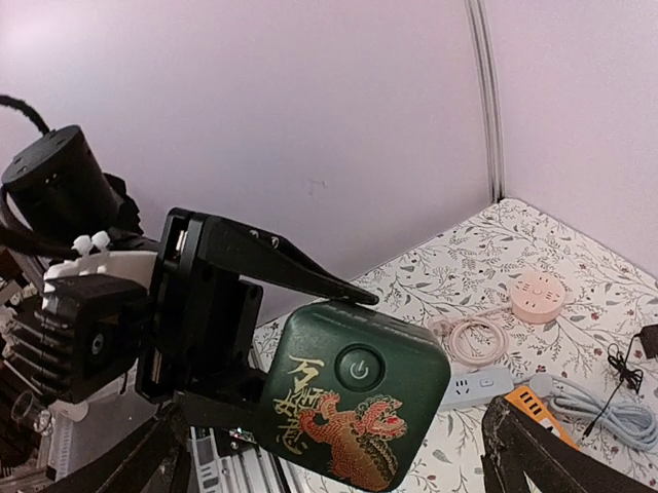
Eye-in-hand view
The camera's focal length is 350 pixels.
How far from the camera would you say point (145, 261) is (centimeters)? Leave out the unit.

14.9

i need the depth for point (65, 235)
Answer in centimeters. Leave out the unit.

15.5

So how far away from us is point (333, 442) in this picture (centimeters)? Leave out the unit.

10.0

